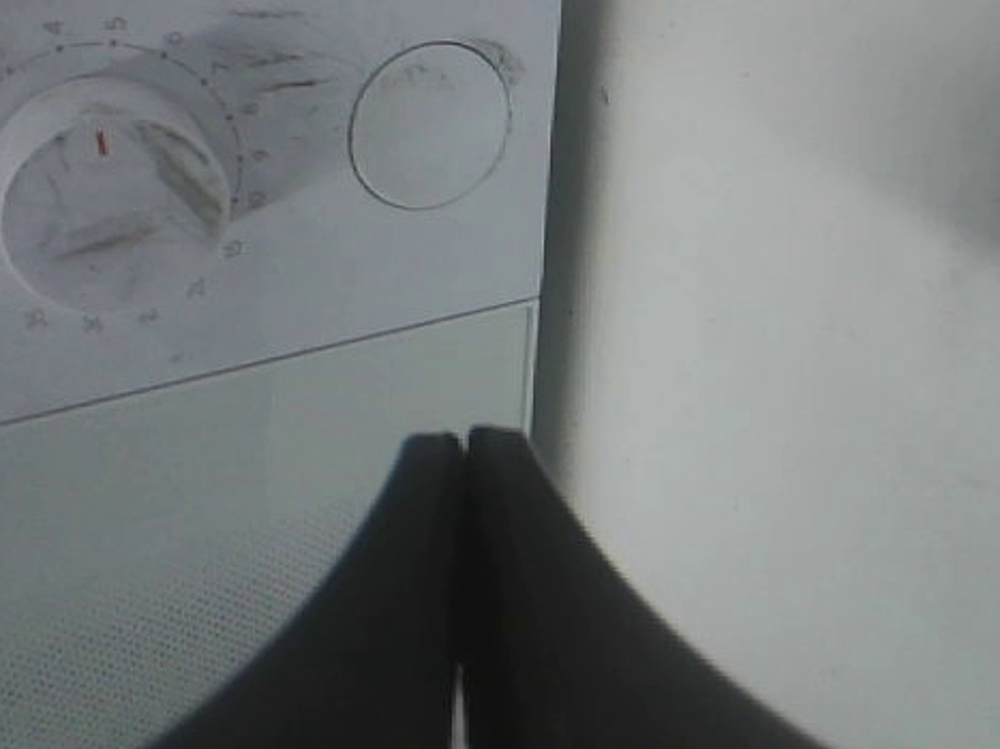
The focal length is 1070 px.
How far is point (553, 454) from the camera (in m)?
0.288
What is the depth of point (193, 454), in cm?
22.0
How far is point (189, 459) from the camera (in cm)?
22.0
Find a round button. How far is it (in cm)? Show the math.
Position in the image: (431, 118)
Edge pixels: (430, 46), (430, 208)
Size in the image = 208 − 46 = 162 px
Physical size ≈ 3.4 cm
Distance from the camera = focal length × physical size ÷ size in the image = 1070 × 3.4 ÷ 162 = 22.5 cm
